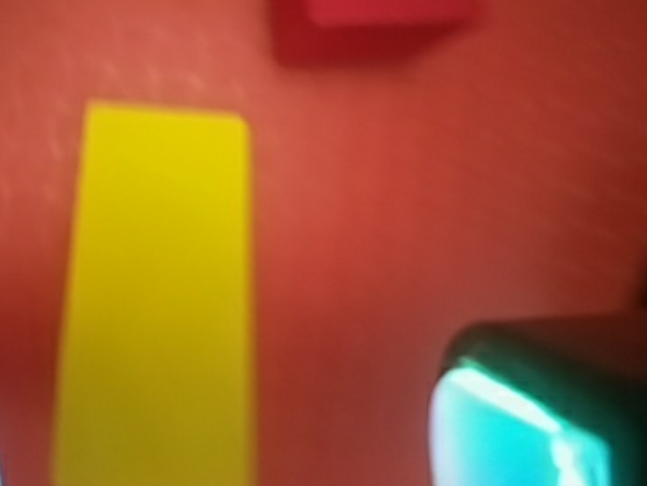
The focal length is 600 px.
(1) Find the depth of the spot at pixel (633, 47).
[a] 3.1 inches [b] 5.3 inches [c] 15.3 inches [d] 9.0 inches
Solution: b
(2) Find the depth of the yellow block at pixel (158, 308).
[a] 3.4 inches [b] 7.5 inches
Solution: a
(3) Find the depth of the spot at pixel (49, 344).
[a] 3.8 inches [b] 2.3 inches
Solution: a
(4) Find the depth of the spot at pixel (384, 371).
[a] 16.2 inches [b] 8.7 inches [c] 4.7 inches
Solution: c
(5) Find the depth of the spot at pixel (129, 421).
[a] 7.2 inches [b] 10.6 inches [c] 4.9 inches [d] 3.3 inches
Solution: d
(6) Find the depth of the spot at pixel (163, 224).
[a] 3.5 inches [b] 6.8 inches
Solution: a
(7) Guess how far the spot at pixel (371, 255) is from the lens.
[a] 4.6 inches [b] 2.3 inches
Solution: a
